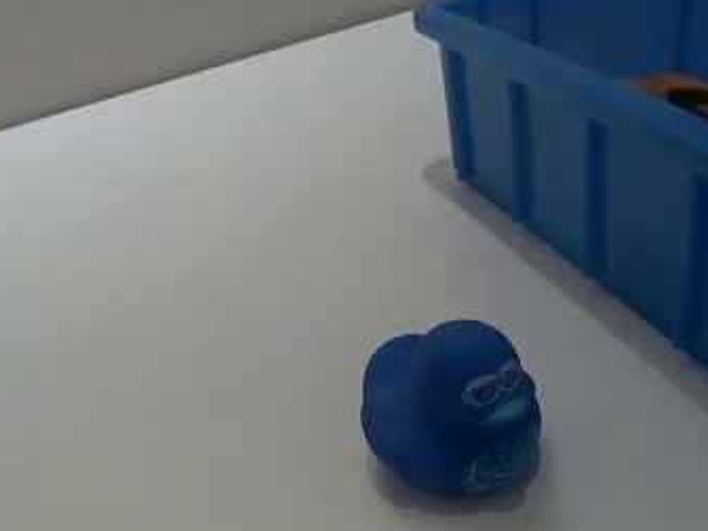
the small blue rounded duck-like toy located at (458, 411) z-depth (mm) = 196
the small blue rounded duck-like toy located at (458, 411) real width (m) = 0.046
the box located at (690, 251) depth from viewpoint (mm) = 220
